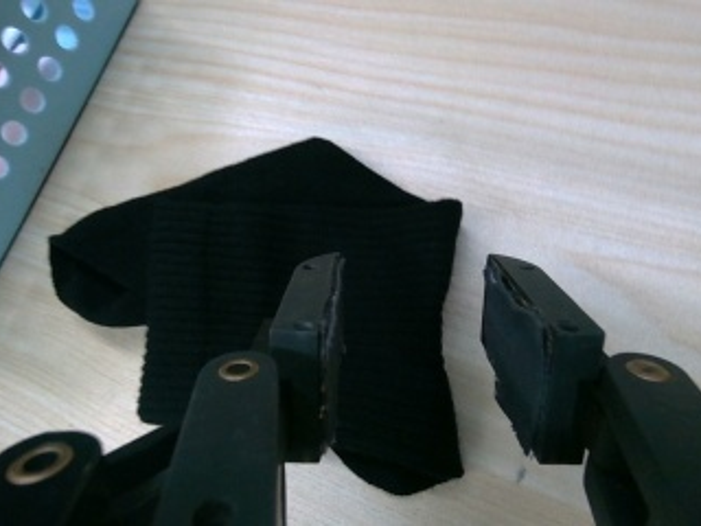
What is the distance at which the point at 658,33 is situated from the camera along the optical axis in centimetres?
16.1

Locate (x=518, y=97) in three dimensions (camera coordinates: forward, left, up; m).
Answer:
(0.168, -0.060, 0.059)

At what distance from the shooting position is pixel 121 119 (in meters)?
0.210

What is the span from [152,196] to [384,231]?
86 mm

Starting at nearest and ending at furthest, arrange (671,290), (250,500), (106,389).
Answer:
(250,500) → (671,290) → (106,389)

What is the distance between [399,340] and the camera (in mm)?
145

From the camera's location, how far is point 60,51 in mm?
197

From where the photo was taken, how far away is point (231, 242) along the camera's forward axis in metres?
0.163

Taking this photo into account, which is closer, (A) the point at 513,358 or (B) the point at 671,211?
(A) the point at 513,358

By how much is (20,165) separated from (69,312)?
0.063 metres

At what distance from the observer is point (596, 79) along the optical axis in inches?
6.39

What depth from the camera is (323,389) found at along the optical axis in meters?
0.075

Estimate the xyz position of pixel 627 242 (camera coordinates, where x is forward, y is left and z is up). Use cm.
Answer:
(14.5, -8.7, 0.7)

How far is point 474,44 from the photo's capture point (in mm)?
178

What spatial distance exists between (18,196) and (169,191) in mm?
72

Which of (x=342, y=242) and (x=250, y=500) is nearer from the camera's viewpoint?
(x=250, y=500)

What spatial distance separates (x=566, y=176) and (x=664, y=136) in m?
0.034
